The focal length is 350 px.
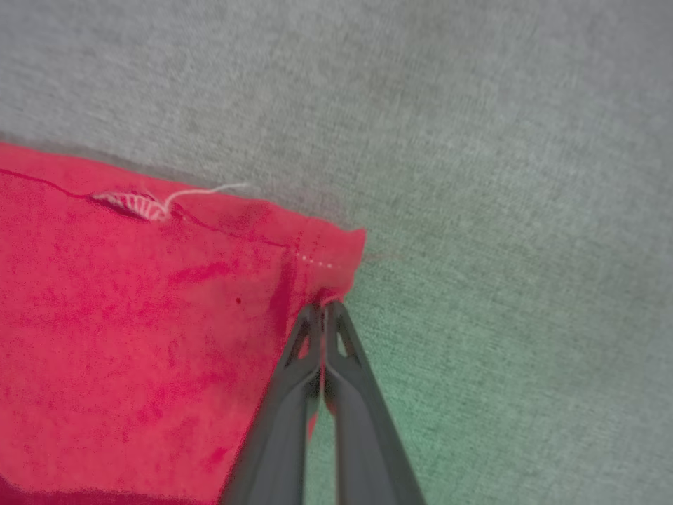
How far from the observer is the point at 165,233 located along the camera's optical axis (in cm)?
11.0

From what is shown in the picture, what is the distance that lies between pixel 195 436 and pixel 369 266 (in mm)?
82

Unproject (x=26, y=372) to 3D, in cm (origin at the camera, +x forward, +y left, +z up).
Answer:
(10.5, 10.2, -4.0)

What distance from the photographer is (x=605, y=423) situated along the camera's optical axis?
13.9cm

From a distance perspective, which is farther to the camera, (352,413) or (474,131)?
(474,131)

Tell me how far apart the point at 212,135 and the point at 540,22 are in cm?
13.5

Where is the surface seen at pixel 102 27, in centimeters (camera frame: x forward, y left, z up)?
(11.8, 8.6, 8.3)

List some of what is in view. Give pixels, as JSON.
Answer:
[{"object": "loose white thread", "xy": [202, 191]}]

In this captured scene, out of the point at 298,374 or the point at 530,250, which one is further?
the point at 530,250

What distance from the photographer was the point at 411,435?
12.9cm

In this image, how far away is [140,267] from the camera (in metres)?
0.11

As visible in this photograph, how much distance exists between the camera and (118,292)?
0.11 meters

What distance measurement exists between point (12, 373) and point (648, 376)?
0.23 meters

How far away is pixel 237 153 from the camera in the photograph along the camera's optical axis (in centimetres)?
12.2

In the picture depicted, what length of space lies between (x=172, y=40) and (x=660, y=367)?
8.97 inches

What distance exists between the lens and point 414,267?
0.421 feet

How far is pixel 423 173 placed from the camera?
0.424 ft
